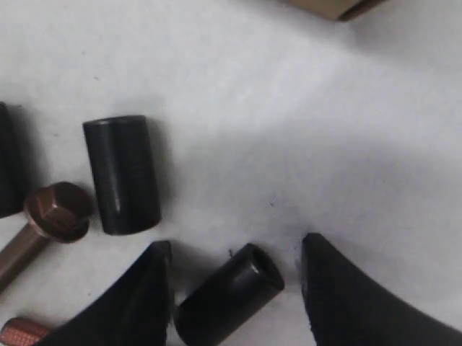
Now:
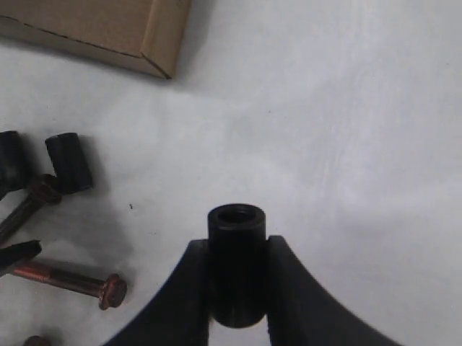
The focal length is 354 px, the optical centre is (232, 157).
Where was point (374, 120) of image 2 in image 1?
out of view
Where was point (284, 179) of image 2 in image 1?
out of view
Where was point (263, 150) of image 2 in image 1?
out of view
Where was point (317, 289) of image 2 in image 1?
on the gripper
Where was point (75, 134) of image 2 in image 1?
[142, 118]
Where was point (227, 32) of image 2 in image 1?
out of view
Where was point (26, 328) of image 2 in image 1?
out of view
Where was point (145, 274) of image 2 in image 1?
out of view
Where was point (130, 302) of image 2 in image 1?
out of view
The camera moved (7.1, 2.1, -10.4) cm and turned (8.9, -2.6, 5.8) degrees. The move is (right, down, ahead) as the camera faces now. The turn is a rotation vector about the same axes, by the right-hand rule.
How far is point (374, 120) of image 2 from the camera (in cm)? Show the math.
Match in image 1: out of view, so can't triangulate
Depth ≈ 21.2 cm
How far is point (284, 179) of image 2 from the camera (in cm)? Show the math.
Match in image 1: out of view, so can't triangulate
Depth ≈ 21.5 cm
